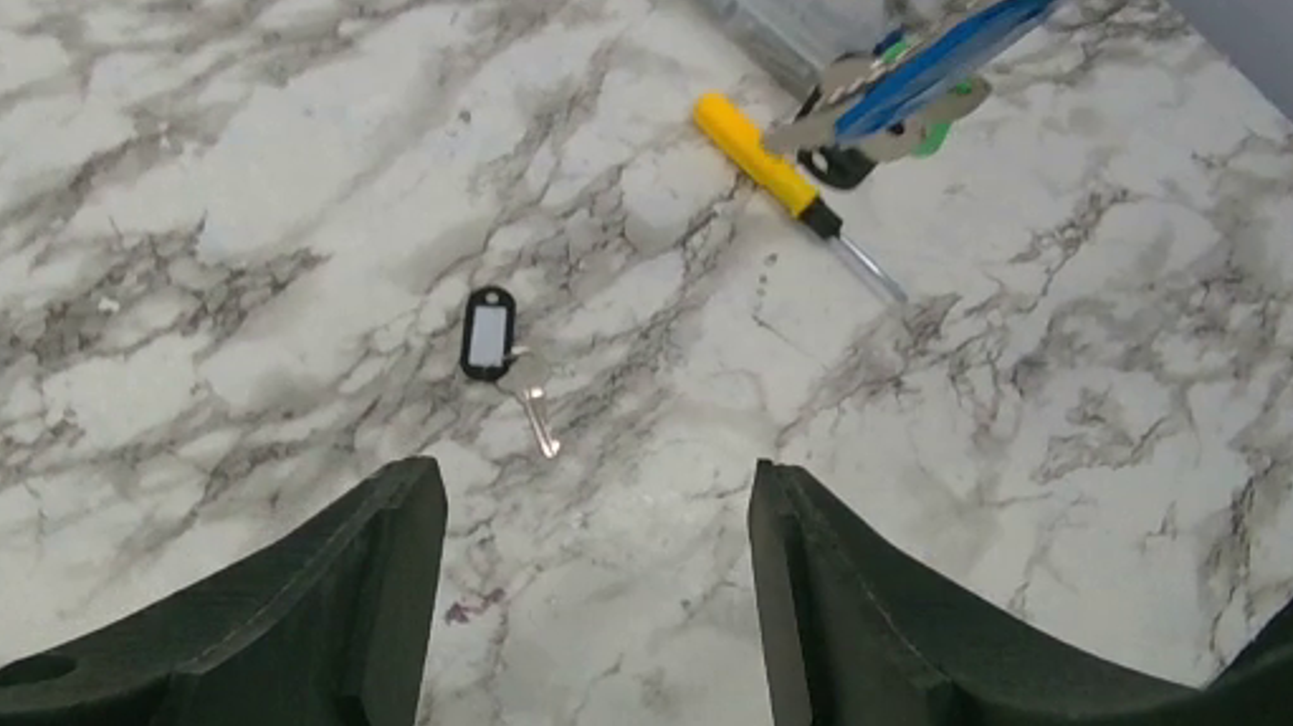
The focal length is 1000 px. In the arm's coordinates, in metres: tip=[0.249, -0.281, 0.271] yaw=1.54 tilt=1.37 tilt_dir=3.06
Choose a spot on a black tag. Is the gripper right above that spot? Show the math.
Black tag: pixel (487, 332)
Where the gripper would land: (481, 723)
Offset right in the picture ~ -0.009 m
Offset up in the picture ~ 0.164 m
Picture right, in the arm's axes = (cos(yaw), sin(yaw)) = (cos(1.54), sin(1.54)) = (0.031, 1.000)
Picture up, in the arm's axes = (-sin(yaw), cos(yaw)) = (-1.000, 0.031)
Move = offset right * picture right + offset up * picture up = -0.009 * (0.031, 1.000) + 0.164 * (-1.000, 0.031) = (-0.164, -0.004) m
Goal = tip + move = (0.249, -0.281) + (-0.164, -0.004) = (0.085, -0.285) m
Length of the move = sqrt((-0.164)**2 + (-0.004)**2) = 0.164 m
Lined up (within 0.02 m)? 0.164 >= 0.02, so no
